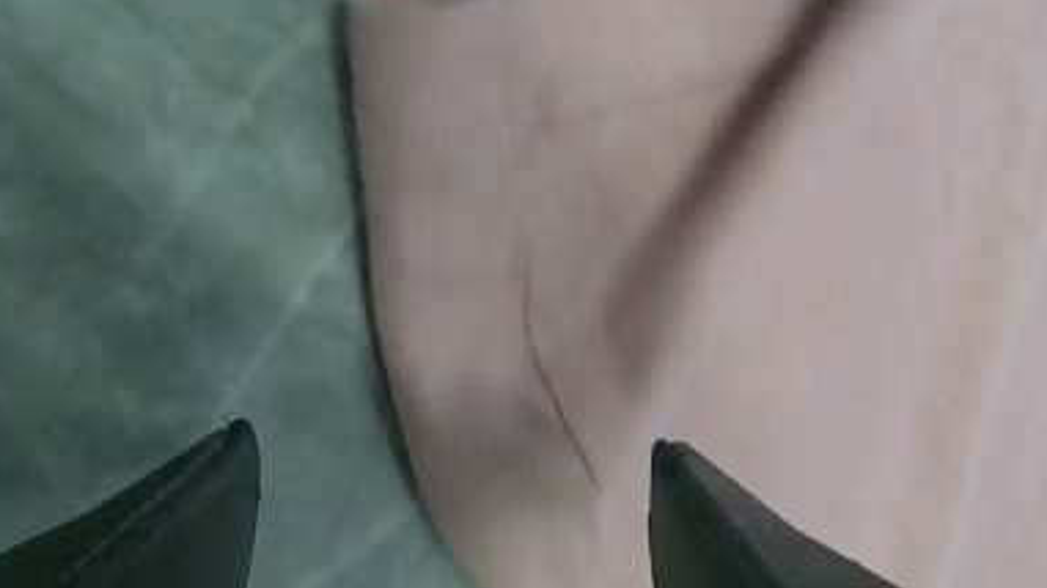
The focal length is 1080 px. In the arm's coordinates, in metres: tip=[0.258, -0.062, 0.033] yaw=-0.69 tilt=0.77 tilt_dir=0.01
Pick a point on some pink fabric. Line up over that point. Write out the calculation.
Pink fabric: pixel (872, 188)
Going straight down, the gripper lands at: (359, 390)
Error right in the image ≈ 0.118 m
Error up in the image ≈ 0.014 m
Image right, in the arm's axes = (cos(yaw), sin(yaw)) = (cos(-0.69), sin(-0.69)) = (0.771, -0.637)
Image up, in the arm's axes = (-sin(yaw), cos(yaw)) = (0.637, 0.771)
Move = error right · image right + error up · image up = 0.118 · (0.771, -0.637) + 0.014 · (0.637, 0.771) = (0.100, -0.064) m
Goal = tip + move = (0.258, -0.062) + (0.100, -0.064) = (0.358, -0.126) m
Distance to move = √(0.100² + (-0.064)²) = 0.119 m
Lined up to begin with (within 0.02 m)? 0.119 ≥ 0.02, so no
